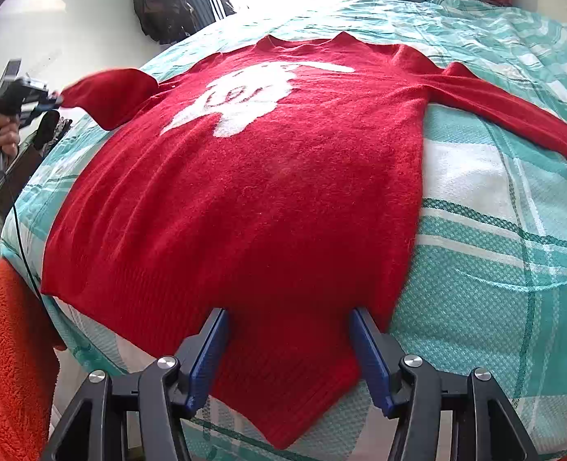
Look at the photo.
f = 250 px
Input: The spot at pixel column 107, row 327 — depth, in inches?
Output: 5.2 in
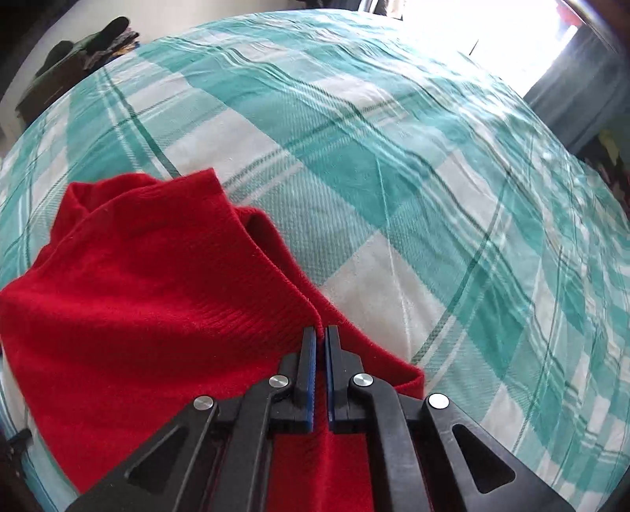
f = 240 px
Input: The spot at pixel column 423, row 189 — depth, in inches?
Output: 7.2 in
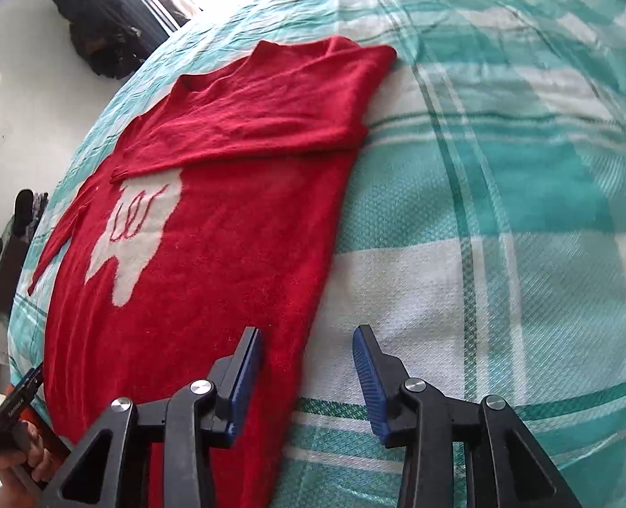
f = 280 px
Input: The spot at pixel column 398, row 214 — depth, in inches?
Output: 5.2 in
